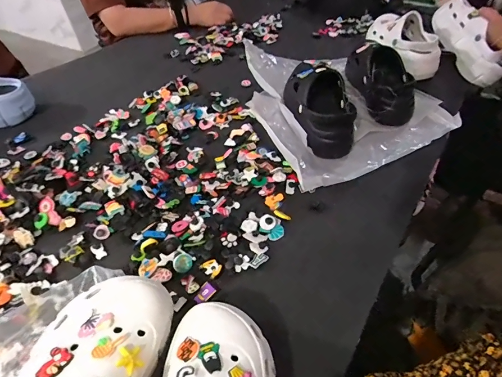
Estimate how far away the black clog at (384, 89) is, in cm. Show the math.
Opposite edges: (360, 46), (408, 122)
True span ≈ 19.7 cm
Apparent span = √((408 - 360)² + (122 - 46)²) = 90 px
Focal length ≈ 340 px
Depth = focal length · true span / apparent span = 340 · 19.7 / 90 = 74.4 cm
